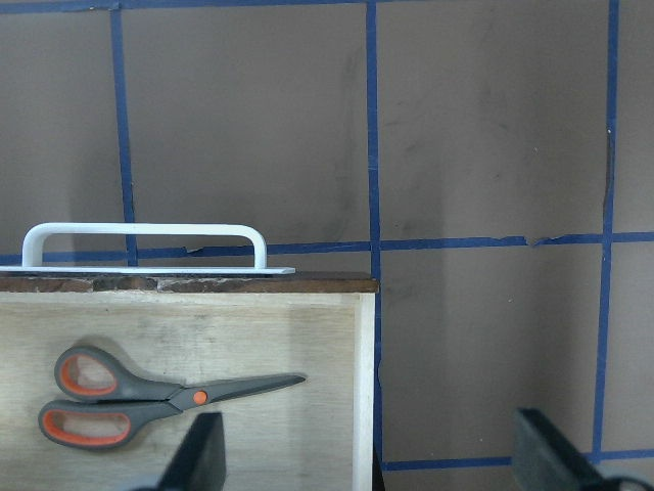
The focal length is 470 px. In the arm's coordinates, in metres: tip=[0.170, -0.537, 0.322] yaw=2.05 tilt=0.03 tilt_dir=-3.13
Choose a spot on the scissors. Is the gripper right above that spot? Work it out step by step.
Scissors: pixel (124, 401)
Going straight down, the gripper lands at: (341, 303)
Gap right in the image ≈ -0.169 m
Gap up in the image ≈ -0.070 m
Image right, in the arm's axes = (cos(yaw), sin(yaw)) = (cos(2.05), sin(2.05)) = (-0.461, 0.887)
Image up, in the arm's axes = (-sin(yaw), cos(yaw)) = (-0.887, -0.461)
Move = gap right · image right + gap up · image up = -0.169 · (-0.461, 0.887) + (-0.070) · (-0.887, -0.461) = (0.140, -0.118) m
New position = tip + move = (0.170, -0.537) + (0.140, -0.118) = (0.310, -0.655) m
Distance to move = √(0.140² + (-0.118)²) = 0.183 m
Lined up (within 0.02 m)? 0.183 ≥ 0.02, so no
